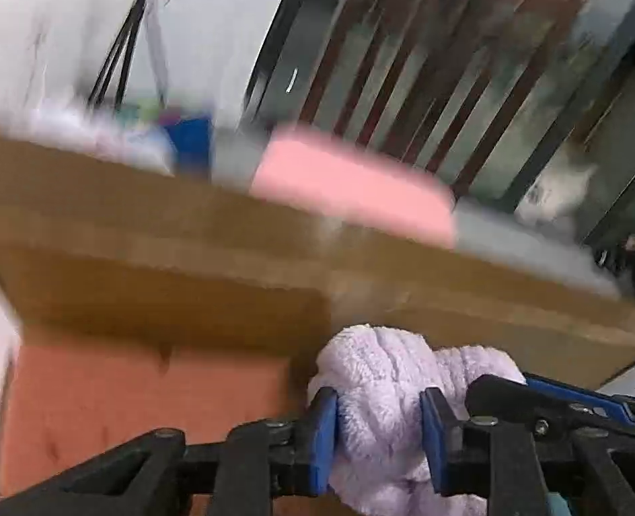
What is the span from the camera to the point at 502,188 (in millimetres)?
2012

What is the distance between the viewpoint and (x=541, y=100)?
5.804ft

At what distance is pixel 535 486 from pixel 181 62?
1675 millimetres

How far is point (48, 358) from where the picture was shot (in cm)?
14.8

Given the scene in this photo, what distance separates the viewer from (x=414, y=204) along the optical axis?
2.873 feet

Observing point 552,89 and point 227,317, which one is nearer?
point 227,317

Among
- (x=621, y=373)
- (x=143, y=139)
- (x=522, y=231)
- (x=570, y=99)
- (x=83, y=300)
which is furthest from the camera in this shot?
(x=522, y=231)

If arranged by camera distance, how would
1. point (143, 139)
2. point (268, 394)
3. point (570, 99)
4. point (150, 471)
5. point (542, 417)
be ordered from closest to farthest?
point (150, 471)
point (542, 417)
point (268, 394)
point (143, 139)
point (570, 99)

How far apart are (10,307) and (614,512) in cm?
16.6

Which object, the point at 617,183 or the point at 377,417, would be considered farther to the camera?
the point at 617,183

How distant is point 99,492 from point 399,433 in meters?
0.083

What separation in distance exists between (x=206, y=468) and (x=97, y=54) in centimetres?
171.3

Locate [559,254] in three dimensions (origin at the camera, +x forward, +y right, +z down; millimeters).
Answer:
(2037, 1063, -22)

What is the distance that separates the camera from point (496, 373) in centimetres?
15.3

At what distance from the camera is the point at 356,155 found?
929mm

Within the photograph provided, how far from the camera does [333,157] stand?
2.917 feet

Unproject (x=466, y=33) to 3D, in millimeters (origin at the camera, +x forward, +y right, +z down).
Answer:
(828, 261, -416)

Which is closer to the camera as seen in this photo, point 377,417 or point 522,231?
point 377,417

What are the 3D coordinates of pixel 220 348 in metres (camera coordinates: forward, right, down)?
(0.176, -0.035, 0.032)

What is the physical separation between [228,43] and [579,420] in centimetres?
160.6

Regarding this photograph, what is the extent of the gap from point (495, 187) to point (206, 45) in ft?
4.209

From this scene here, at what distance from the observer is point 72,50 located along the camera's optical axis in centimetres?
133.5

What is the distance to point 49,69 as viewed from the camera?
1.216 m
